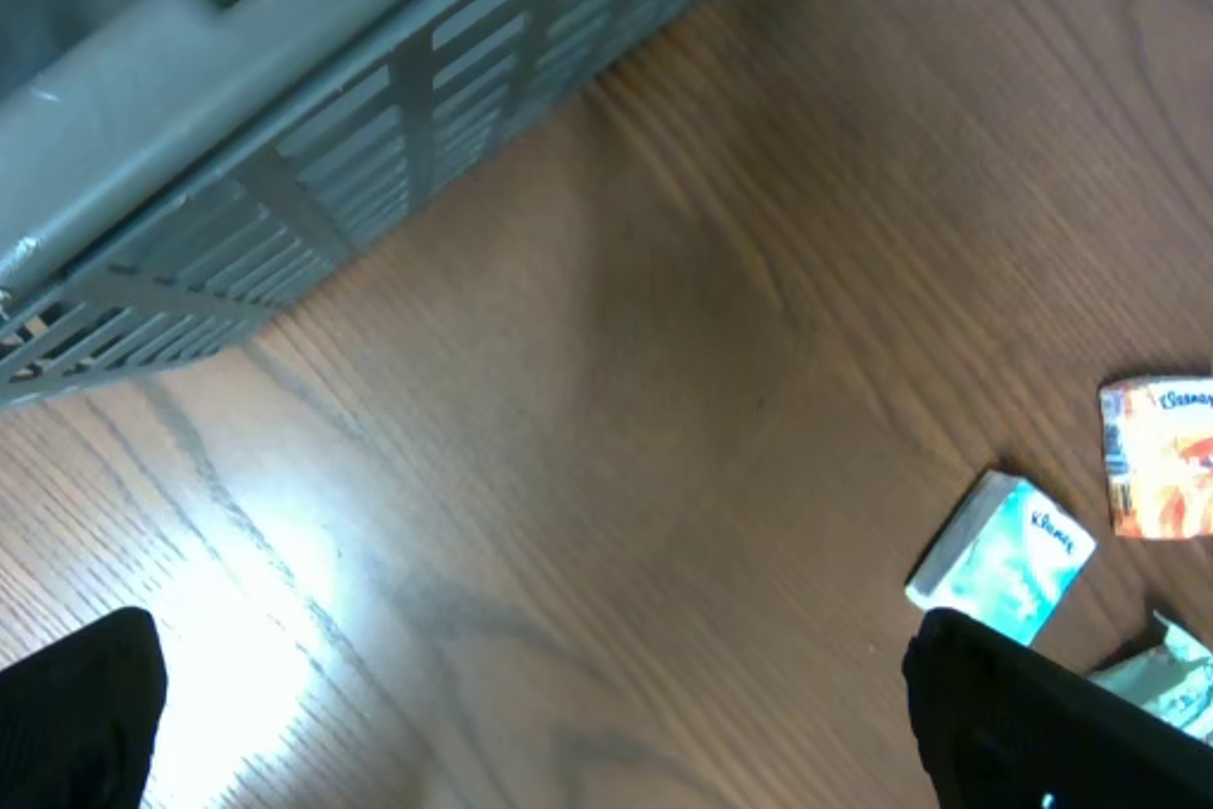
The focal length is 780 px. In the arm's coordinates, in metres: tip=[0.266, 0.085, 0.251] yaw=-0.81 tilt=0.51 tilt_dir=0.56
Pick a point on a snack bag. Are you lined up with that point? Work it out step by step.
Snack bag: at (1171, 415)
Going straight down, the gripper lands at: (463, 479)
Gap right in the picture: about 0.325 m
Gap up in the picture: about 0.033 m
Picture right, in the arm's axes = (cos(yaw), sin(yaw)) = (cos(-0.81), sin(-0.81)) = (0.689, -0.724)
Picture up, in the arm's axes = (-sin(yaw), cos(yaw)) = (0.724, 0.689)
Move = gap right * picture right + gap up * picture up = 0.325 * (0.689, -0.724) + 0.033 * (0.724, 0.689) = (0.248, -0.213) m
Goal = tip + move = (0.266, 0.085) + (0.248, -0.213) = (0.514, -0.128) m
Length of the move = sqrt(0.248^2 + (-0.213)^2) = 0.327 m
Lined up (within 0.02 m)? 0.327 >= 0.02, so no
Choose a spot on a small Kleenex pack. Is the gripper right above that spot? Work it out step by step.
Small Kleenex pack: at (1012, 548)
Going straight down, the gripper lands at: (463, 479)
Gap right in the picture: about 0.247 m
Gap up in the picture: about -0.028 m
Picture right, in the arm's axes = (cos(yaw), sin(yaw)) = (cos(-0.81), sin(-0.81)) = (0.689, -0.724)
Picture up, in the arm's axes = (-sin(yaw), cos(yaw)) = (0.724, 0.689)
Move = gap right * picture right + gap up * picture up = 0.247 * (0.689, -0.724) + (-0.028) * (0.724, 0.689) = (0.150, -0.198) m
Goal = tip + move = (0.266, 0.085) + (0.150, -0.198) = (0.416, -0.113) m
Length of the move = sqrt(0.150^2 + (-0.198)^2) = 0.248 m
Lined up (within 0.02 m)? 0.248 >= 0.02, so no
